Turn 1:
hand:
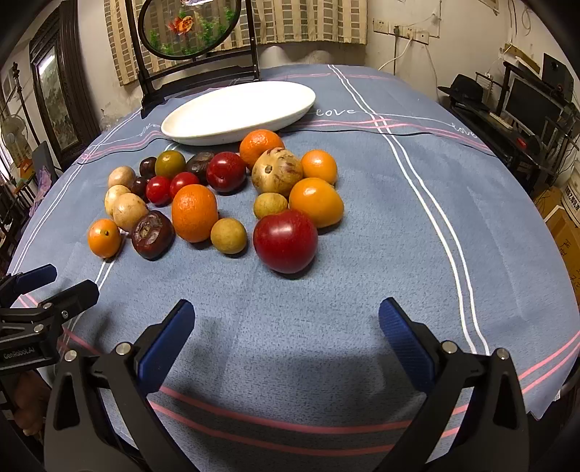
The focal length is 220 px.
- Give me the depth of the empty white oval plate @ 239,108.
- 13.9 in
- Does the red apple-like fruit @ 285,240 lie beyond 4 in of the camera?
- yep
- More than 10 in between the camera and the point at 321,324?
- nope
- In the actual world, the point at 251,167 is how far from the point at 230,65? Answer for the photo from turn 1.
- 45.8 in
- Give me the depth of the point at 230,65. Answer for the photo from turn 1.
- 36.6 in
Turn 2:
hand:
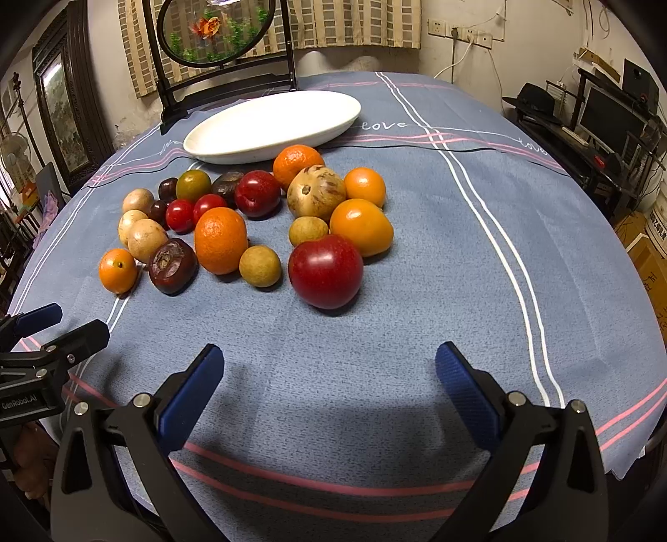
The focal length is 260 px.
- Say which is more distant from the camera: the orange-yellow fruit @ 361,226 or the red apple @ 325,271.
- the orange-yellow fruit
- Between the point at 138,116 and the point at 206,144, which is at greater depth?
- the point at 138,116
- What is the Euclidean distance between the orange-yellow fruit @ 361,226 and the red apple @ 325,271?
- 1.6 in
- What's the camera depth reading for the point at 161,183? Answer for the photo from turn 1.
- 7.8 in
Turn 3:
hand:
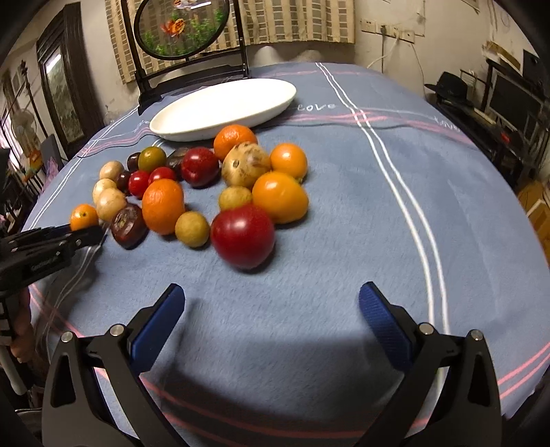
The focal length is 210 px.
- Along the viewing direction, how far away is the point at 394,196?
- 6.5 in
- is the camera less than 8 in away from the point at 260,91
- nope
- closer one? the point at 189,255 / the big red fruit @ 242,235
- the big red fruit @ 242,235
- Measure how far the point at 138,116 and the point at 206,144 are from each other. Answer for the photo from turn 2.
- 54.8 in
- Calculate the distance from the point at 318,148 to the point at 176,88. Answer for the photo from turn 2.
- 20.9 in
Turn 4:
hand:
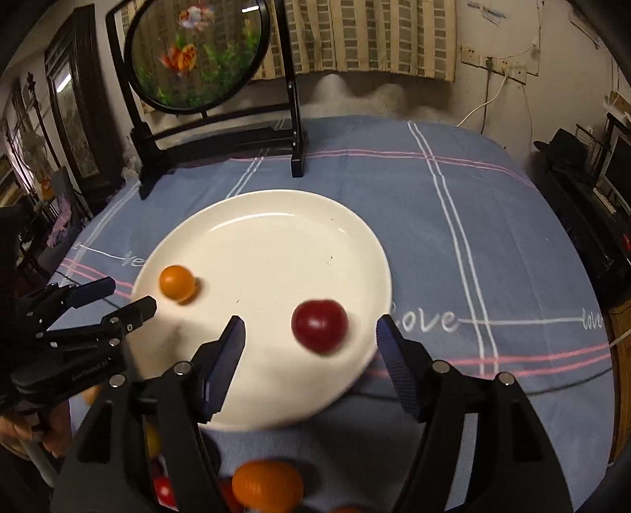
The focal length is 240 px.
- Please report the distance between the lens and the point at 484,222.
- 9.6 in
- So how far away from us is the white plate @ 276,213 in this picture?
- 11.0 in
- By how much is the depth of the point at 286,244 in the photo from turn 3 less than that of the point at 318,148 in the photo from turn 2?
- 5.0 in
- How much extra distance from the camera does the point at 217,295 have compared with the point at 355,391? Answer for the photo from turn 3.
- 1.9 in
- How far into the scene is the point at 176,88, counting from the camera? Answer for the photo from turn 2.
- 17.5 in
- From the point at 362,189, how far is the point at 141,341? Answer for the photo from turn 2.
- 7.7 in
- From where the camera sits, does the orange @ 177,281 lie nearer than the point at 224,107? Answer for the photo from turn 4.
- yep
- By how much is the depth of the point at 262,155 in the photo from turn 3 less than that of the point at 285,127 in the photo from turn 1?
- 4.6 in
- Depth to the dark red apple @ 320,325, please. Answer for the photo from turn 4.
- 6.2 in
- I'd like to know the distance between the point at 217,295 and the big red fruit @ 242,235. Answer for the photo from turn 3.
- 1.8 in
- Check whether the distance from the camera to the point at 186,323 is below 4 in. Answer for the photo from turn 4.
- nope
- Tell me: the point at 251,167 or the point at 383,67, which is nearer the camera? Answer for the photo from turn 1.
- the point at 251,167
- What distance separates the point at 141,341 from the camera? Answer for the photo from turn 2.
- 5.5 in
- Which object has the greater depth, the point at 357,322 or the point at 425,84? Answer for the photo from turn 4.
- the point at 425,84
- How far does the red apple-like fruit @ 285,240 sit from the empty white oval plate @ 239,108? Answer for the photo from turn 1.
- 13.2 in
